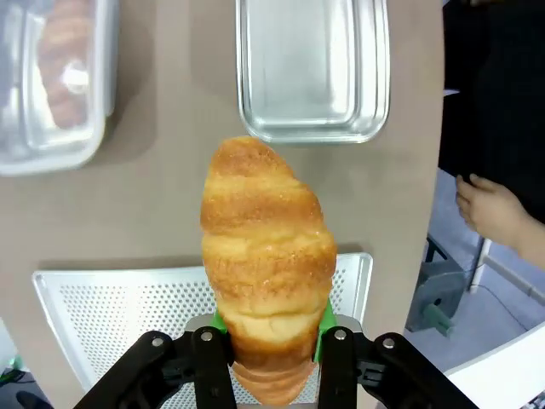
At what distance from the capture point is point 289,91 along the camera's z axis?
0.915ft

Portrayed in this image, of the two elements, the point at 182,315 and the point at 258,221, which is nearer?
the point at 258,221

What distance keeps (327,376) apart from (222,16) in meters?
0.29

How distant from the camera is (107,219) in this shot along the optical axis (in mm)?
288

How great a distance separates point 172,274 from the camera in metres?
0.32

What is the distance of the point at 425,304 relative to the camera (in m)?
1.03

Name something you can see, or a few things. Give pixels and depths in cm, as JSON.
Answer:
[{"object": "perforated tray", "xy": [111, 316], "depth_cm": 32.3}, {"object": "open steel container", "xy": [312, 69], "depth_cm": 27.6}]

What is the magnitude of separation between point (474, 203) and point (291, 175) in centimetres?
44.2

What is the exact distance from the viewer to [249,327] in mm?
101

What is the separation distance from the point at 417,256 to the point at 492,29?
36.0cm

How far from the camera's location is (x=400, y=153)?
318 mm

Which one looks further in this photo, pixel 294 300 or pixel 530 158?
pixel 530 158

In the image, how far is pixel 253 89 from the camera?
271 mm

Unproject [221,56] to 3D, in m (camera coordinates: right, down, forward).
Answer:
(-0.047, -0.142, 0.258)

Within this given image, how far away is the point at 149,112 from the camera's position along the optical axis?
0.863ft

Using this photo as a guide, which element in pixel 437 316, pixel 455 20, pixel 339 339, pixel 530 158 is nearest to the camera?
pixel 339 339

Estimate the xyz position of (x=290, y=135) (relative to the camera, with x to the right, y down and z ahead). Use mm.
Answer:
(14, -61, 243)

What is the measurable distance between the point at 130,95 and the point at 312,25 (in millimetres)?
187
